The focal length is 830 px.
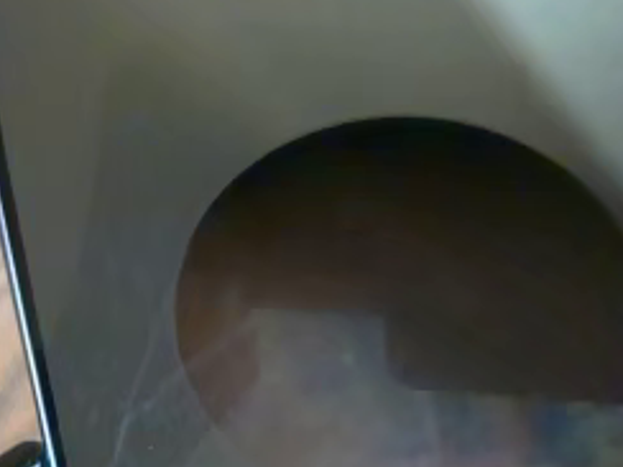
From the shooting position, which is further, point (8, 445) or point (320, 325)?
point (8, 445)

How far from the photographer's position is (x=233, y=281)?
0.079 meters

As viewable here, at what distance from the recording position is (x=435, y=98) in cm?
6.9

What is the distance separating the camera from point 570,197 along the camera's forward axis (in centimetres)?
7.0

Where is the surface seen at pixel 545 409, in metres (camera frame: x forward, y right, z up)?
(0.081, 0.023, -0.018)

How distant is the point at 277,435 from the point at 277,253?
2.1 centimetres

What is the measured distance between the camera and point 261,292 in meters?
0.079

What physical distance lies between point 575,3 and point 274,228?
0.107 feet

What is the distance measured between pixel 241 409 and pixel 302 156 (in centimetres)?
2.8

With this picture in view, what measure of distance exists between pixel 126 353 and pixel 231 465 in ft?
0.054

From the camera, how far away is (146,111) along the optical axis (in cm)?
7.3

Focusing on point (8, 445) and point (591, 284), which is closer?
point (591, 284)

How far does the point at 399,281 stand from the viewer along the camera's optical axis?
0.254ft

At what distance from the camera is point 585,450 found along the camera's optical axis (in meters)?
0.082

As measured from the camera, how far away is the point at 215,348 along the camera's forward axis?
0.083 metres

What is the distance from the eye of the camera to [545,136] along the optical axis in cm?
6.9

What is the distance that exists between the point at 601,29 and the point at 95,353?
2.20 inches

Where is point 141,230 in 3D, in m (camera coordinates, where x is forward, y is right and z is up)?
(0.078, -0.015, 0.000)

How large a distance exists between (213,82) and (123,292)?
0.023m

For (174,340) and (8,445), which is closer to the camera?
(174,340)

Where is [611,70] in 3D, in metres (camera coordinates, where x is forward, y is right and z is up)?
(0.065, 0.025, 0.013)
